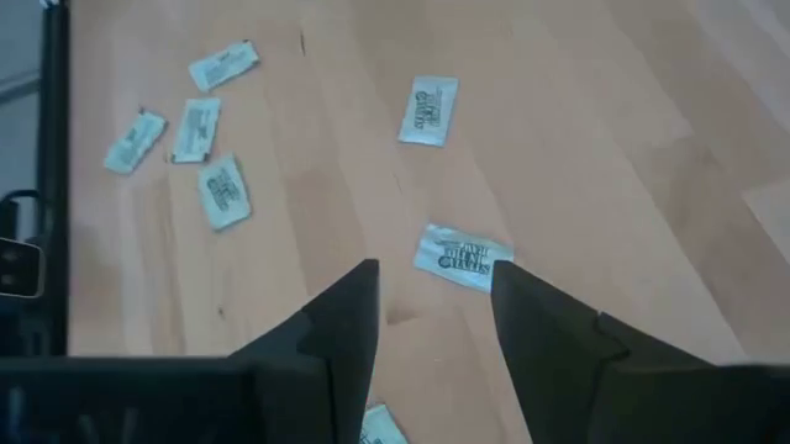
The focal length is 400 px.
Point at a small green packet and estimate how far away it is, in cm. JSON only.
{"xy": [224, 193], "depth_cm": 30.9}
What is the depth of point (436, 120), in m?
0.304
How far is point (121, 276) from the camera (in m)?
0.295
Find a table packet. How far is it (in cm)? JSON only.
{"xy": [457, 254], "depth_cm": 26.7}
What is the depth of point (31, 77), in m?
0.392
